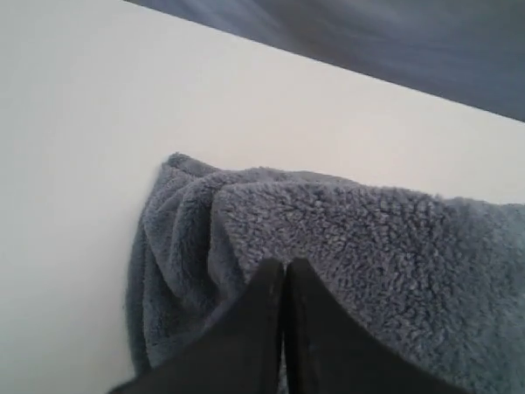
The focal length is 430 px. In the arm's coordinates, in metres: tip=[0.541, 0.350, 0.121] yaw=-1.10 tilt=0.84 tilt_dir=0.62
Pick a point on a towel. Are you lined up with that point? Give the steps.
Towel: at (375, 236)
Spot straight below the gripper: (316, 363)
Gap right in the image ≈ 0.028 m
Gap up in the image ≈ 0.029 m
Image right, in the arm's axes = (cos(yaw), sin(yaw)) = (cos(-1.10), sin(-1.10)) = (0.454, -0.891)
Image up, in the arm's axes = (-sin(yaw), cos(yaw)) = (0.891, 0.454)
Move = gap right × image right + gap up × image up = 0.028 × (0.454, -0.891) + 0.029 × (0.891, 0.454) = (0.039, -0.012) m
Goal = tip + move = (0.541, 0.350) + (0.039, -0.012) = (0.580, 0.338) m
Distance to move = √(0.039² + (-0.012)²) = 0.041 m
Lined up (within 0.02 m)? 0.041 ≥ 0.02, so no
